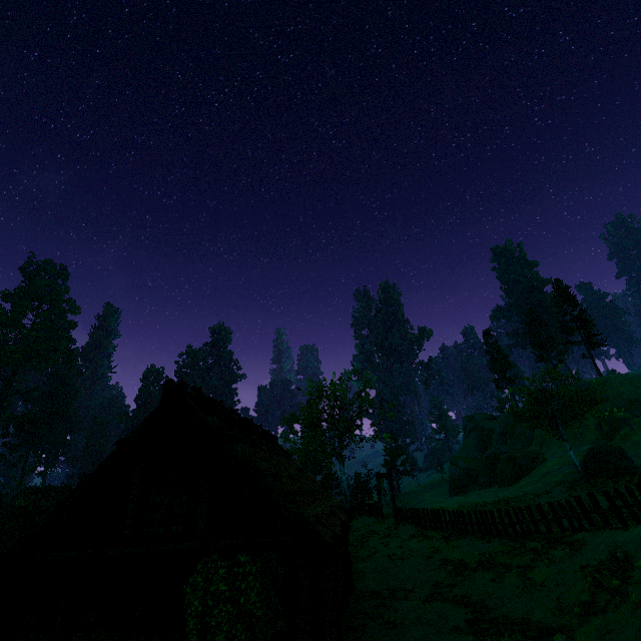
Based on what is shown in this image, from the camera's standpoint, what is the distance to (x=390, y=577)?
57.6 feet

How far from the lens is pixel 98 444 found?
7675cm

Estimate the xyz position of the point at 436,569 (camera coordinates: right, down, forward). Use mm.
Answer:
(5995, 12898, 16609)

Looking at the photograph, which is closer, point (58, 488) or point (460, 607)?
point (460, 607)

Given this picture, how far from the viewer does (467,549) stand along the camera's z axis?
1700 centimetres

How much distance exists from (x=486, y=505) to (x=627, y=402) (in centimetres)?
2449

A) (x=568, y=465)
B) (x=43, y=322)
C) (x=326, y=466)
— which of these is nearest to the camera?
(x=568, y=465)

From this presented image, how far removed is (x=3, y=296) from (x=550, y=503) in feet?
302

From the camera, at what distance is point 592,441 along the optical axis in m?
38.0

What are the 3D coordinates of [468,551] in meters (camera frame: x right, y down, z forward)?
(7.74, 12.09, 16.78)

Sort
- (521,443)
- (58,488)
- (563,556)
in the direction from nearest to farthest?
1. (563,556)
2. (58,488)
3. (521,443)

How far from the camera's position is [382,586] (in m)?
16.7

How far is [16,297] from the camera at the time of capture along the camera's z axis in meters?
65.7

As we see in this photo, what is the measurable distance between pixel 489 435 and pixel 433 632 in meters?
52.4

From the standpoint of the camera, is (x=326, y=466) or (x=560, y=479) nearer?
(x=560, y=479)

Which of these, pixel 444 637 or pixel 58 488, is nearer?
pixel 444 637

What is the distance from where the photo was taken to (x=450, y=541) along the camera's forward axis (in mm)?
18500

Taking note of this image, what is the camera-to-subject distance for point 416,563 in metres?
17.9

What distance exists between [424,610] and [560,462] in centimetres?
3274

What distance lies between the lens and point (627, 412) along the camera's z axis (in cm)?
3734

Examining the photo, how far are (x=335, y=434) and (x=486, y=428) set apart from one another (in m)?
33.7

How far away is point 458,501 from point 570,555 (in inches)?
1160

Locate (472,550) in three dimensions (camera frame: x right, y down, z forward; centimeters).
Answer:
(791, 1198, 1670)
